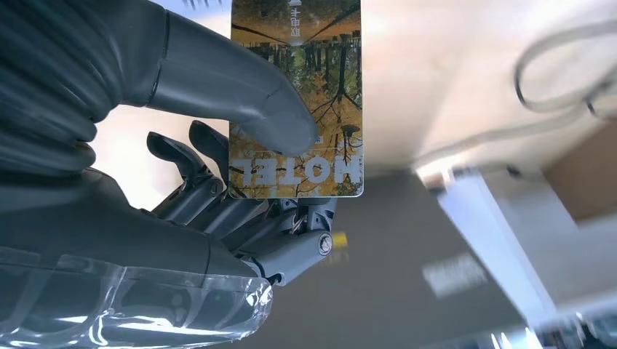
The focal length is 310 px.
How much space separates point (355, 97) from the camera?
0.129 meters

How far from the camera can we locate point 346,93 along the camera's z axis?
5.09 inches

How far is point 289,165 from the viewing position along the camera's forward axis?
13.1cm

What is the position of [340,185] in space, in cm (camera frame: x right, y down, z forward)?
(1.4, 0.3, 13.0)

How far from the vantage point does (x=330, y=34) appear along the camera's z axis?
130 mm

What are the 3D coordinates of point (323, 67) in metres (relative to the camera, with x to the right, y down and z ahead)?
(0.007, -0.046, 0.130)

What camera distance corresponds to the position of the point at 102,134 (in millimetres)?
289

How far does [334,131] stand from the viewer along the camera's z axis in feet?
0.426

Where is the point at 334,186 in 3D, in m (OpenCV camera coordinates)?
(0.011, 0.003, 0.131)

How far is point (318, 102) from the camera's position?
0.426ft

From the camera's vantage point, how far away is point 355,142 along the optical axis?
0.130 metres

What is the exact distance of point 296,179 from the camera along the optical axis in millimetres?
131
